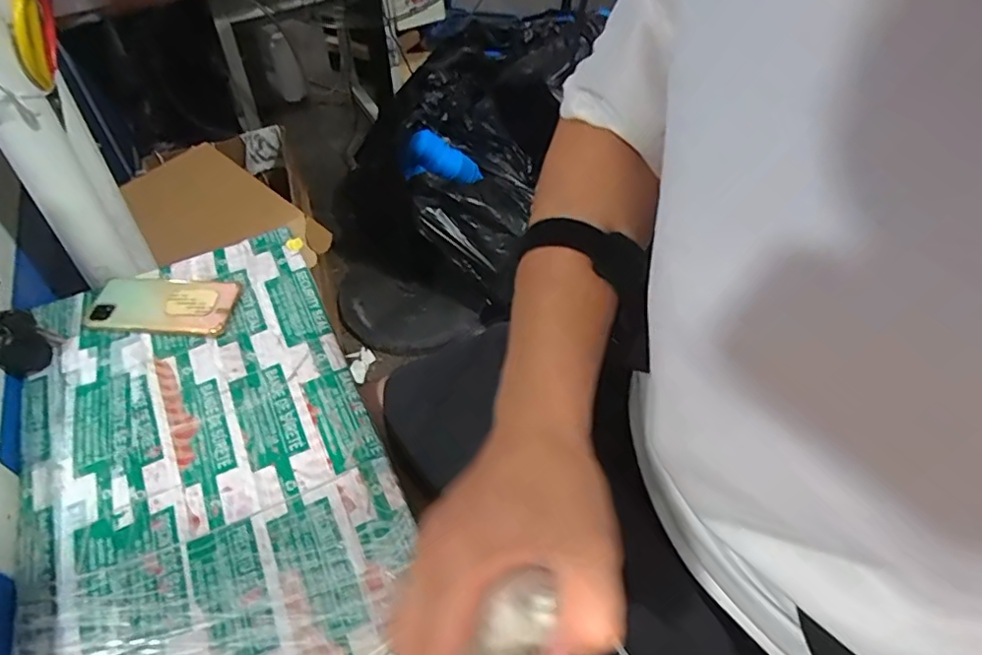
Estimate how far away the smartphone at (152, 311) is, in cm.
65.7
